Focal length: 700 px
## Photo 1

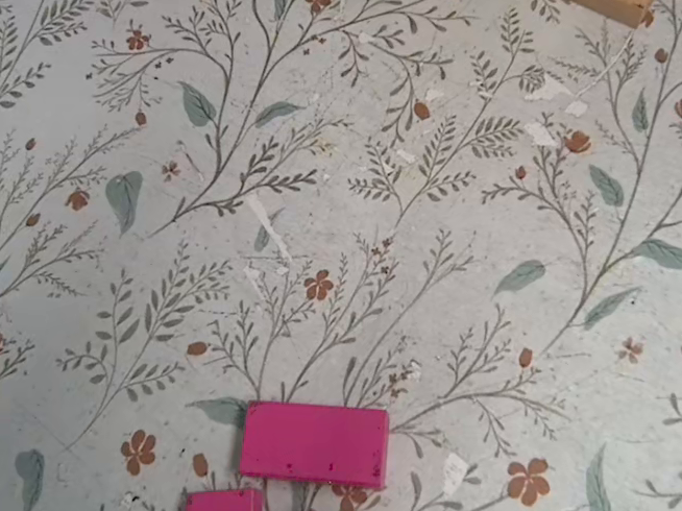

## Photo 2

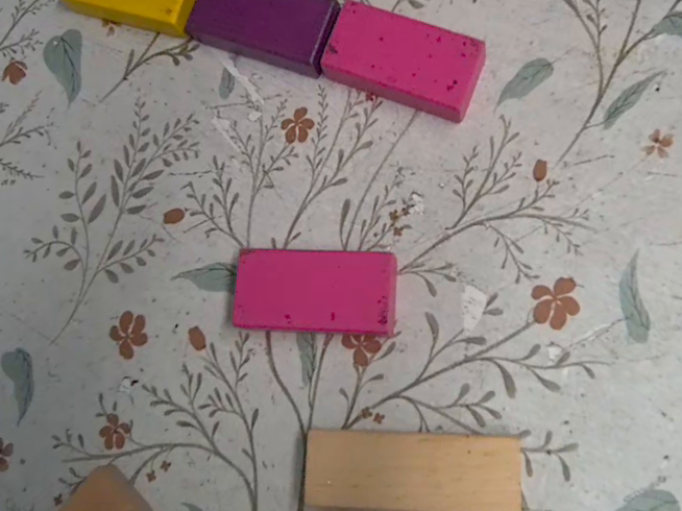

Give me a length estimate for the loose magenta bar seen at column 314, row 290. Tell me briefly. Maybe 61 mm.
